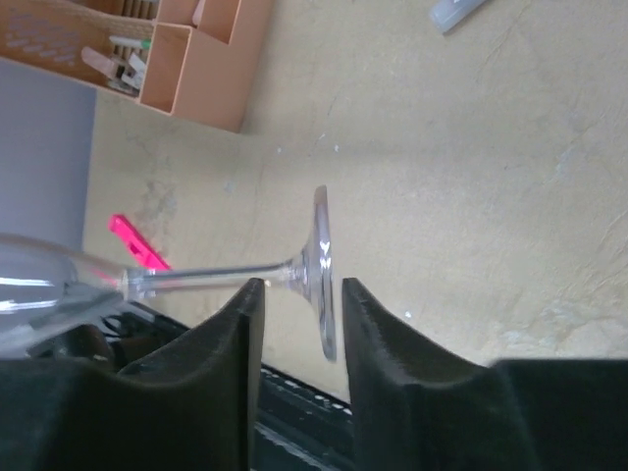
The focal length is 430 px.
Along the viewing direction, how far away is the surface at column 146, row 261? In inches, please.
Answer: 23 inches.
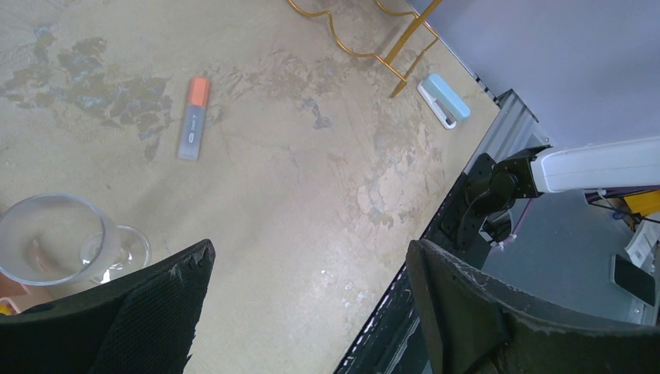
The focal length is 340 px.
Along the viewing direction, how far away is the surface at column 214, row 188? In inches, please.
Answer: 17 inches.
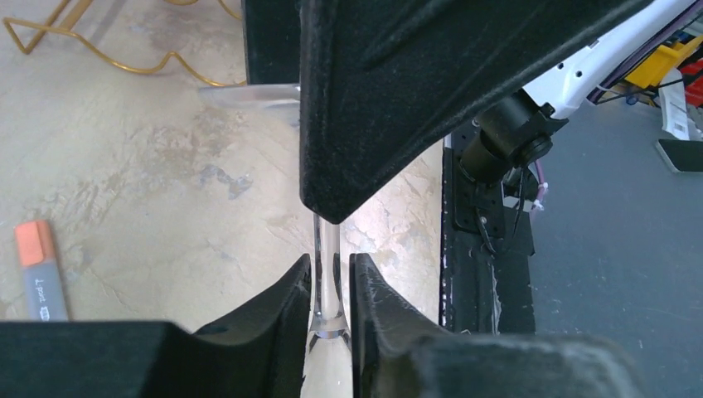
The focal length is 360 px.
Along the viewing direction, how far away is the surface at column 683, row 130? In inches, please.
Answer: 26 inches.
